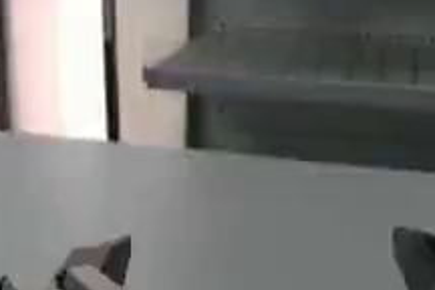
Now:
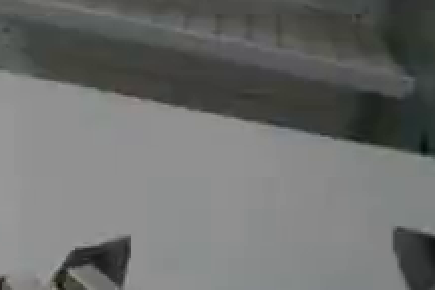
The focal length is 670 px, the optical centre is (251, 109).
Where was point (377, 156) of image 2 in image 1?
out of view
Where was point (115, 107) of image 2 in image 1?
[422, 187]
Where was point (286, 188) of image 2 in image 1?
out of view
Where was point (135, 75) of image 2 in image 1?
[355, 141]
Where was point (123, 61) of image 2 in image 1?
[342, 127]
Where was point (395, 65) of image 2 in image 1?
out of view
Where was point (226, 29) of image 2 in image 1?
out of view
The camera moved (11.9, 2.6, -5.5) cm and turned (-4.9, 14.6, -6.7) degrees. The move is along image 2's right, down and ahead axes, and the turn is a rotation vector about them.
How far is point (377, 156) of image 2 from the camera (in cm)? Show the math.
Match in image 1: out of view, so can't triangulate
Depth ≈ 64.9 cm
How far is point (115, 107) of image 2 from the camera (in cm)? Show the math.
Match in image 1: (422, 187)
Lens distortion: small
With the camera's turn undone = (422, 187) rotated by (4.9, -14.6, 6.7) degrees = (241, 137)
Parallax in x = 241 - 115 = 126 px
Pixels from centre = 241 - 251 = -10 px
Depth = (focal length × move right - pixels from centre × move ahead) / parallax = (670 × 11.9 - (-10) × (-5.5)) / 126 = (7973 - 55) / 126 = 7918 / 126 = 62.8 cm
